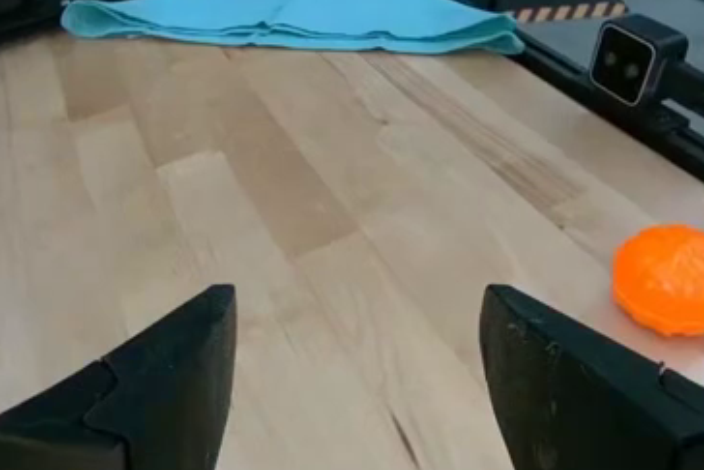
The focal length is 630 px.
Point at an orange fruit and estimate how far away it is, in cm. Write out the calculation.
Pixel: (675, 267)
Opposite edges: (677, 225), (677, 333)
Size in pixels = 333 - 225 = 108 px
Real size ≈ 4.9 cm
Depth = focal length · real size / size in pixels = 630 · 4.9 / 108 = 28.6 cm
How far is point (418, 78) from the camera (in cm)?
47.8
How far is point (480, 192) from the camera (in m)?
0.376
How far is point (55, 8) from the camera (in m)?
0.632
